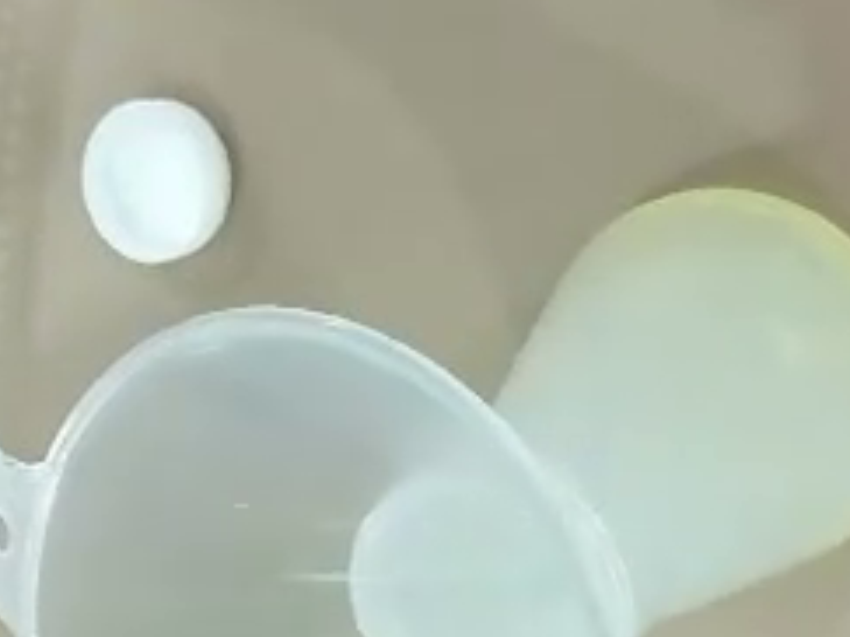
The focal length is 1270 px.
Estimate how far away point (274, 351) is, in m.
0.156
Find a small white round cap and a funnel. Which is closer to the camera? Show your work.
Small white round cap: pixel (155, 169), depth ~ 39.7 cm
Funnel: pixel (278, 519), depth ~ 19.4 cm
Depths: 19.4 < 39.7
Closer: funnel
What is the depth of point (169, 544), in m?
0.185
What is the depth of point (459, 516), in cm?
19.6
